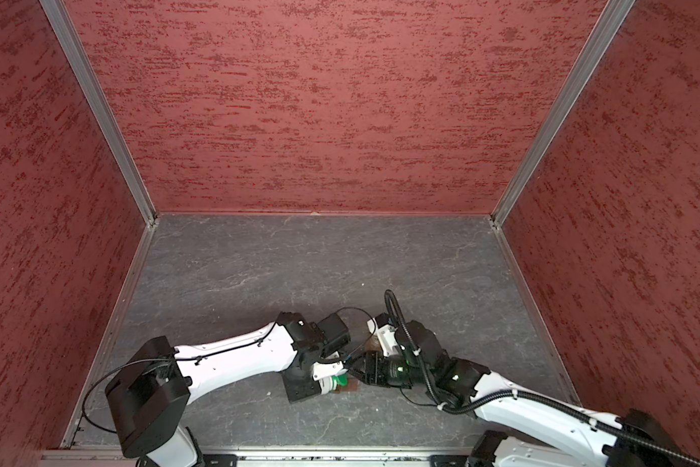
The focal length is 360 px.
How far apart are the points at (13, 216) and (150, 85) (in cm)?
45.2
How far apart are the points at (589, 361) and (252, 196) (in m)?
1.029
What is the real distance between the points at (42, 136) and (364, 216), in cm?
90.5
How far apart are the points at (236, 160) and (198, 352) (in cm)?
74.2
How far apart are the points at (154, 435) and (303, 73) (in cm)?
81.4
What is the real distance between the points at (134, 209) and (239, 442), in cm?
80.8
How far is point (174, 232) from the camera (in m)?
1.199
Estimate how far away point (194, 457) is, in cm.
63.4
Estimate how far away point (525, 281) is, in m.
1.131
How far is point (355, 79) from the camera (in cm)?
90.2
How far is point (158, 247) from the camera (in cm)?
116.2
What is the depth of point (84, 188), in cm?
92.2
